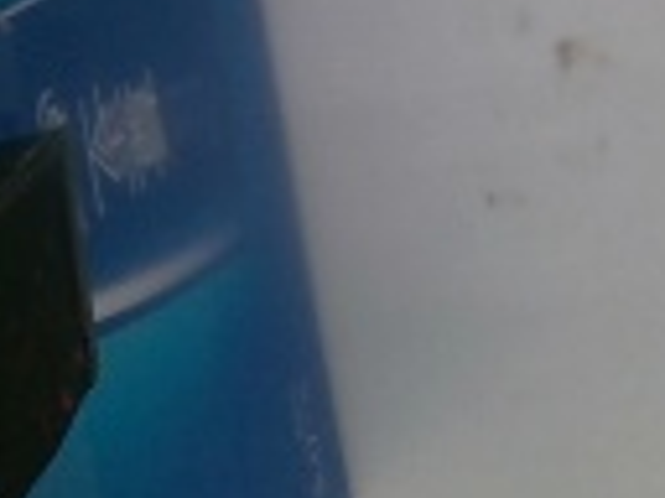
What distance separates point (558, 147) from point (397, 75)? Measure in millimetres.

45

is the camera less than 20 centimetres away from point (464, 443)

no

